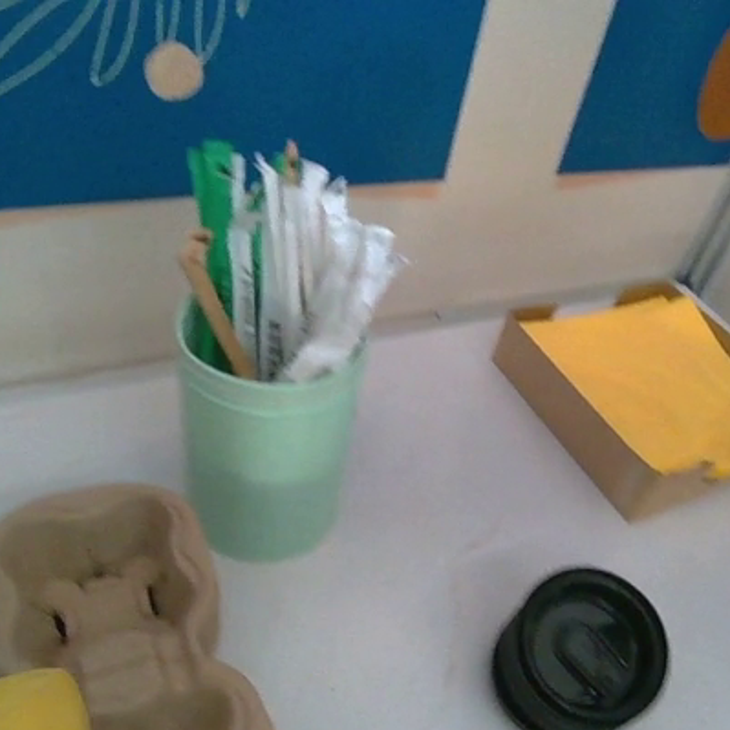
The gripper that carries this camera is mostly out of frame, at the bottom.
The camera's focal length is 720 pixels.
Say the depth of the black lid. I'd say 41.8 cm.
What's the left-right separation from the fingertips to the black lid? It comes to 8.5 cm to the right.
